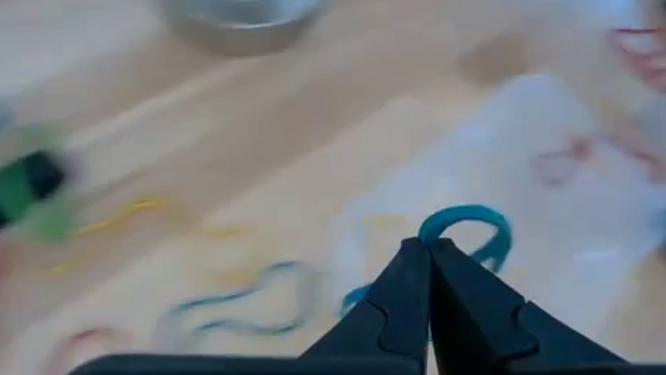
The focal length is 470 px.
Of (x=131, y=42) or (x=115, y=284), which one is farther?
(x=131, y=42)

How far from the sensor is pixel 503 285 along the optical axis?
78 mm

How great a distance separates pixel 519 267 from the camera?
1.106ft

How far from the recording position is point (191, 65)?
0.350 m

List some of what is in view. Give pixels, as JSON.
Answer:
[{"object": "small teal band", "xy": [464, 226]}]

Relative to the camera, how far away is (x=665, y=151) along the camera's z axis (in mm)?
410

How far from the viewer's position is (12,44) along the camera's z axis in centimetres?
33.0

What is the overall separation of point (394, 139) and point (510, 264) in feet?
0.417

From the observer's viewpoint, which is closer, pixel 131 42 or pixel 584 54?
pixel 131 42

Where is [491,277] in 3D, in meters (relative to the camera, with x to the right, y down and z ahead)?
(0.028, 0.016, 0.082)

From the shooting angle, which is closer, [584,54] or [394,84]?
[394,84]

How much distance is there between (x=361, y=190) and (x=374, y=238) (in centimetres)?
3.7

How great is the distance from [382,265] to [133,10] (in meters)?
0.263

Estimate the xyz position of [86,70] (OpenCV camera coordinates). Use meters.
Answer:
(-0.169, -0.081, 0.333)

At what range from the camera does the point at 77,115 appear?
320 mm

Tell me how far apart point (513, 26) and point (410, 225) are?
0.236 m

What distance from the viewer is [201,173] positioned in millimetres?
321

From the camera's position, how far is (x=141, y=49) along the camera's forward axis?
347mm
